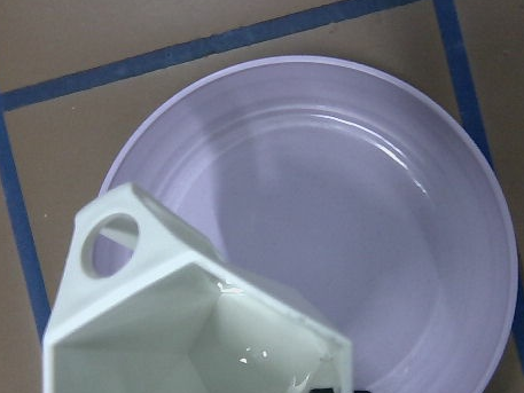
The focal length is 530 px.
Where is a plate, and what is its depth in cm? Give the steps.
Location: (326, 175)
Edge pixels: (195, 83), (501, 352)
Size in pixels = √((501 − 195)² + (352 − 83)²) = 407 px
True size ≈ 18.4 cm
Distance = focal length × true size ÷ size in pixels = 530 × 18.4 ÷ 407 = 24.0 cm
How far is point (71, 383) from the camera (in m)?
0.139
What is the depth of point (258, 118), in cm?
25.6
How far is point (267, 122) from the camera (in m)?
0.257
